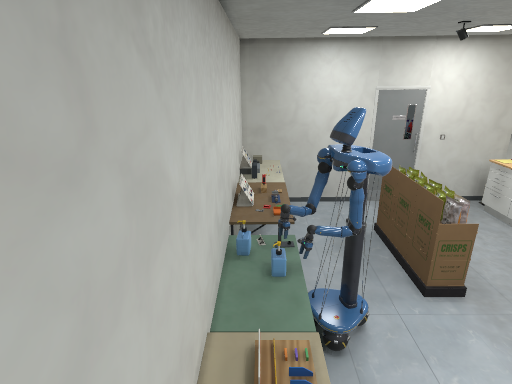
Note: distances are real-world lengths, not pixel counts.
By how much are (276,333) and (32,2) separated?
1.851 metres

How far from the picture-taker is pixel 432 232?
3239 mm

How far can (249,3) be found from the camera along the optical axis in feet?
8.752

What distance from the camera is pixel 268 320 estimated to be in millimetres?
2060

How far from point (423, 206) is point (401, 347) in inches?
57.48

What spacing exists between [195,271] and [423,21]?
152.80 inches

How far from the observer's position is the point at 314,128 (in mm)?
5545

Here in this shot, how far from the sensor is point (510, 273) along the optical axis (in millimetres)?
3765

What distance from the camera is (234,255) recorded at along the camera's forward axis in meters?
2.816

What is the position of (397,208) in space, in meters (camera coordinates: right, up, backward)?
(1.805, -0.211, -4.067)

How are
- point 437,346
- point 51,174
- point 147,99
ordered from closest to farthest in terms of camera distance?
point 51,174, point 147,99, point 437,346

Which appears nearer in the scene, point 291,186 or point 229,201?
point 229,201

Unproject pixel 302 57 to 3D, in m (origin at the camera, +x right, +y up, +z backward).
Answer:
(0.753, 2.178, -5.161)

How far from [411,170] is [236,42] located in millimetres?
2974

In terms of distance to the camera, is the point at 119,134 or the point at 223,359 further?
the point at 223,359

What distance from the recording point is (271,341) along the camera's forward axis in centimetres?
178.6

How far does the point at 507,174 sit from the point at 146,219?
18.909 ft

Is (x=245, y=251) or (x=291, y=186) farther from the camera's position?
(x=291, y=186)

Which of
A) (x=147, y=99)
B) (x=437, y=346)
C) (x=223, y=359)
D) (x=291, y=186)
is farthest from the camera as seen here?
(x=291, y=186)

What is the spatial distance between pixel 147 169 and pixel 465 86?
601.3 centimetres

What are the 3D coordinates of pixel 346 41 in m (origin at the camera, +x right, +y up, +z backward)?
(1.440, 2.395, -5.073)

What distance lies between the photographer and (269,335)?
1862 mm

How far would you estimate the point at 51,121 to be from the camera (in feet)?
1.638
